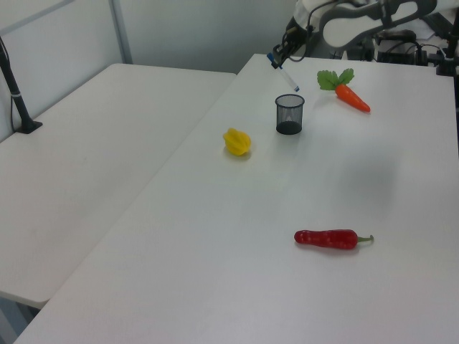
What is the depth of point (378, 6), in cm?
94.0
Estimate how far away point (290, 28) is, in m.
1.173
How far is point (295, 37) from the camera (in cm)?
117.4
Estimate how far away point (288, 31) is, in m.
1.182
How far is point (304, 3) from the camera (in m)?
1.104
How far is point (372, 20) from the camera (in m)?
0.958
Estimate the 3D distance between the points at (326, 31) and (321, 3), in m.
0.103
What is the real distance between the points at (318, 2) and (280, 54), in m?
0.178
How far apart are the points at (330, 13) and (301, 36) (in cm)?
16.8
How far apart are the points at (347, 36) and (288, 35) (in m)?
0.226
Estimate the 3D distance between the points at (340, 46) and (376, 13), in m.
0.108
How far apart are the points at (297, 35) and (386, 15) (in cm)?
27.5
